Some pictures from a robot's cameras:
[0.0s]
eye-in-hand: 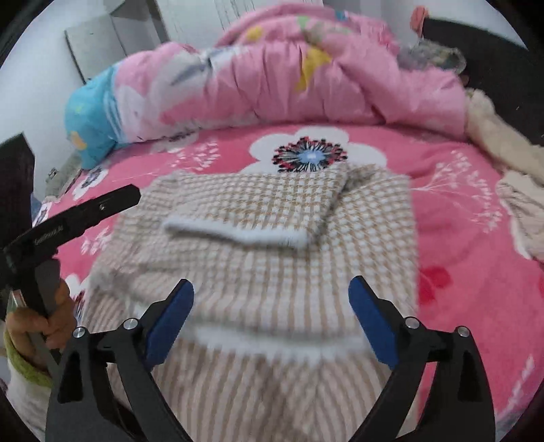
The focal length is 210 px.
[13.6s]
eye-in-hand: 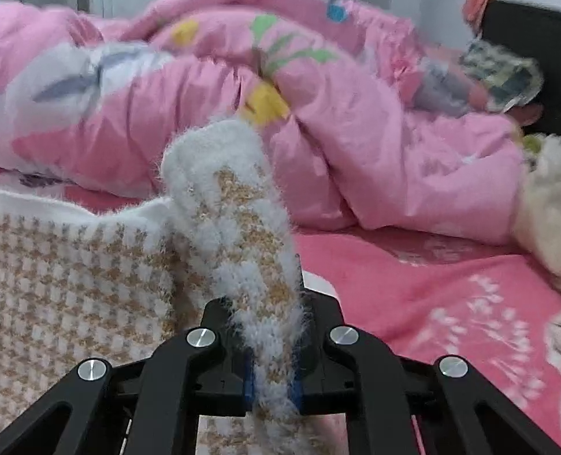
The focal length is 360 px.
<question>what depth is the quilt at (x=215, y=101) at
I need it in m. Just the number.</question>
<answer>0.421</answer>
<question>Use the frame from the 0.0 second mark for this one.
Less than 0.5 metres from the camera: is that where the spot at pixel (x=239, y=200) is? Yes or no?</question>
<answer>Yes</answer>
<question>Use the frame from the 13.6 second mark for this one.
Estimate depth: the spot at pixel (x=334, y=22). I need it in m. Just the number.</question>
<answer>0.566</answer>
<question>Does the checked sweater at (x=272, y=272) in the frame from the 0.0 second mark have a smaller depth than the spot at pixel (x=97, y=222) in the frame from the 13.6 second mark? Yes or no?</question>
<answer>No</answer>
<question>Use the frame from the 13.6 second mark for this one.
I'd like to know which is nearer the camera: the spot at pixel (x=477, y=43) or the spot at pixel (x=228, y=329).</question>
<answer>spot at pixel (x=228, y=329)</answer>
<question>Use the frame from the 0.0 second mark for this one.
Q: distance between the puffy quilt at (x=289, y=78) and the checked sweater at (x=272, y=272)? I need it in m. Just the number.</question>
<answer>0.380</answer>
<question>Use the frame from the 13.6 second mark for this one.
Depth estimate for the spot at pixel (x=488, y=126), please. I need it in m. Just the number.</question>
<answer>0.511</answer>
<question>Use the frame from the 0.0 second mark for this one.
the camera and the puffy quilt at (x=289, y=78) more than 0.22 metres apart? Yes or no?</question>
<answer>Yes</answer>
